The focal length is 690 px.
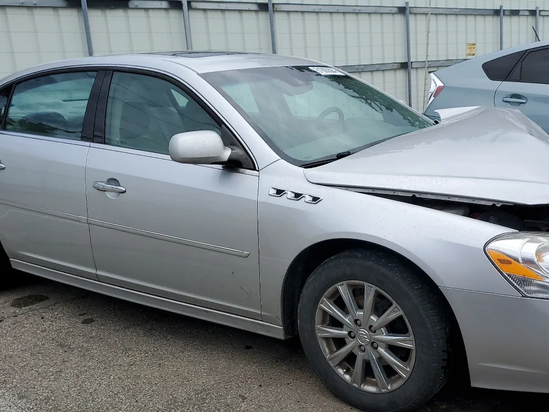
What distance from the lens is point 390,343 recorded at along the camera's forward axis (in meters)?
2.80

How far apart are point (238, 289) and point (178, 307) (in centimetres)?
47

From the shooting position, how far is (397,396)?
2.82 m

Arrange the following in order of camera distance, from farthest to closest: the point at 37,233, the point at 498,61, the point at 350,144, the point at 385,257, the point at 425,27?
1. the point at 425,27
2. the point at 498,61
3. the point at 37,233
4. the point at 350,144
5. the point at 385,257

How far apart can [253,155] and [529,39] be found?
14.5 meters

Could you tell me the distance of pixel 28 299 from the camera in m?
4.60

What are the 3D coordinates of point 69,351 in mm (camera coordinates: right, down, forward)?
(-1100, 784, 3758)

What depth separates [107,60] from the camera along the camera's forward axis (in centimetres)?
395

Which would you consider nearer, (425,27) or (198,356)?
(198,356)

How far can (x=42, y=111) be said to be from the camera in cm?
418

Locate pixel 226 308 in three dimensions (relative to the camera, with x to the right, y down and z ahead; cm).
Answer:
(-23, 50, 338)

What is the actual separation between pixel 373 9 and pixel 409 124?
9.30m

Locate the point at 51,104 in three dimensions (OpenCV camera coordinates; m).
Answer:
(-1.31, -0.59, 4.15)

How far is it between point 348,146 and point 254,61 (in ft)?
2.85

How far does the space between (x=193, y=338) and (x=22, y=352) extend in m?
0.91

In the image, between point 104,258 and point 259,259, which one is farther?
point 104,258

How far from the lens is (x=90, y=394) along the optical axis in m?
3.25

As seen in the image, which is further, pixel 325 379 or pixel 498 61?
pixel 498 61

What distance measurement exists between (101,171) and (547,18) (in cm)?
1491

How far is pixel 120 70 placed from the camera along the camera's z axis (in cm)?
383

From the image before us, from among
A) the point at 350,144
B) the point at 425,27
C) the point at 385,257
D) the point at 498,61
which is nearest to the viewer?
the point at 385,257

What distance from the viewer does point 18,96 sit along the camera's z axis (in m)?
4.38

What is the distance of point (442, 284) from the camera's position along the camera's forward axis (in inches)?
104
